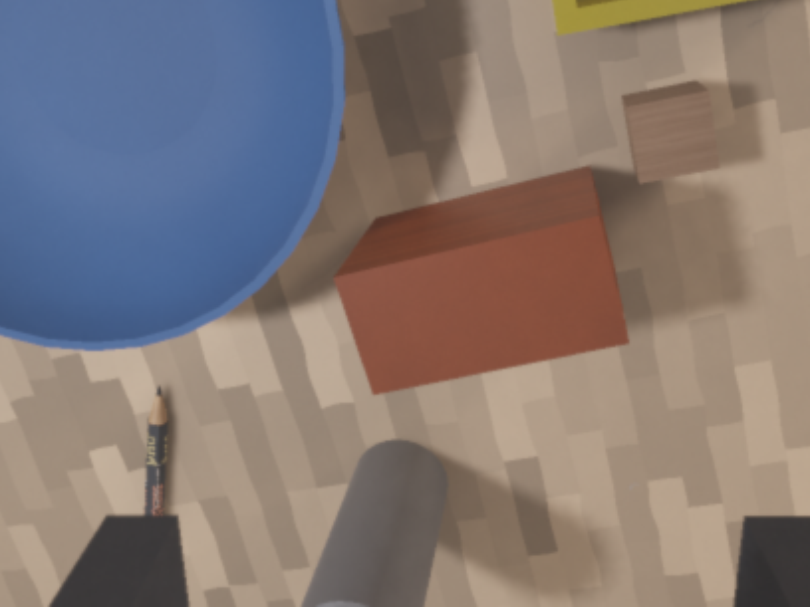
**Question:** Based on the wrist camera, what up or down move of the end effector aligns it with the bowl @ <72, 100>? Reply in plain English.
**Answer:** In the gripper frame, the vertical correction needed to align with the bowl is 1.2 inches up.

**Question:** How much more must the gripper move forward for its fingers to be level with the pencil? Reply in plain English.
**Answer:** Counting only the direction the gripper points, the pencil is ahead of the jaw tips by 7.5 inches.

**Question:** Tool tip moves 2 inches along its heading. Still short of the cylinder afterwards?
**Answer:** Yep

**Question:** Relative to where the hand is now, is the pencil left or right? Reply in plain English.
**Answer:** Measured against the claw, the pencil lies left.

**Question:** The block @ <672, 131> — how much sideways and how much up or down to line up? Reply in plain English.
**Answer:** Aligning the claw with the block @ <672, 131> in the gripper's frame takes 2.4 inches to the right and 1.1 inches up.

